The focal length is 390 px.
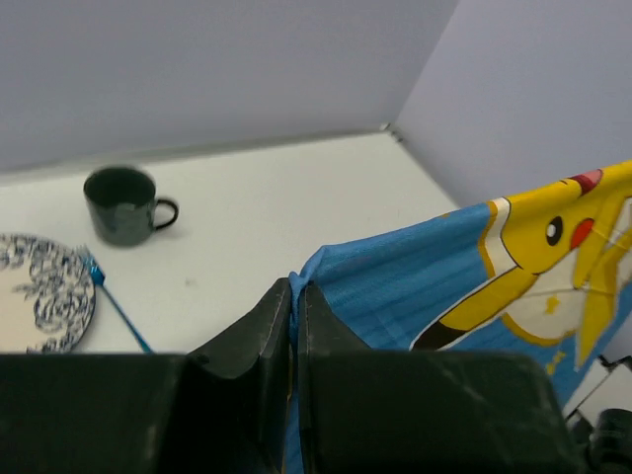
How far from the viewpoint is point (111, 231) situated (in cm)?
53.2

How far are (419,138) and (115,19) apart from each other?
0.718 m

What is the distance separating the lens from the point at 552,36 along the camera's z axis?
2.269 feet

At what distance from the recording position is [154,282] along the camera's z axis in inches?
21.53

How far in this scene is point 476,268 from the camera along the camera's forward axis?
0.656ft

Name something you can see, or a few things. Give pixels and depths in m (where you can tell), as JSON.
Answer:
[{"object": "cloth", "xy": [415, 276], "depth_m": 0.178}, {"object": "blue-handled utensil", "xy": [117, 306], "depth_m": 0.509}, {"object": "mug", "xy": [122, 204]}]

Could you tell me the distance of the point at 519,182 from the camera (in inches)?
31.72

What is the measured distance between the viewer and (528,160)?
0.780 m

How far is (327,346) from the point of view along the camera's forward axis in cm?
8.3

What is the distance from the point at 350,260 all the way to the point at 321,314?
2.15 inches

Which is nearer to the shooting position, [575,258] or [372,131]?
[575,258]

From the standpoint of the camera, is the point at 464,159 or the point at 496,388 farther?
the point at 464,159

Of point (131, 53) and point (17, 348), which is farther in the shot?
point (131, 53)

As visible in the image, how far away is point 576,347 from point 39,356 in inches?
13.32

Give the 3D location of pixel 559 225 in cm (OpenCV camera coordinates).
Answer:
(14.8, -1.0, 22.9)

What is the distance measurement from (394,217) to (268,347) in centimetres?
72.5

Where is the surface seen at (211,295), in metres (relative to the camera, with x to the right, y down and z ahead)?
(-0.146, 0.076, 0.560)

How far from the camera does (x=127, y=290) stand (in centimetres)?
52.8
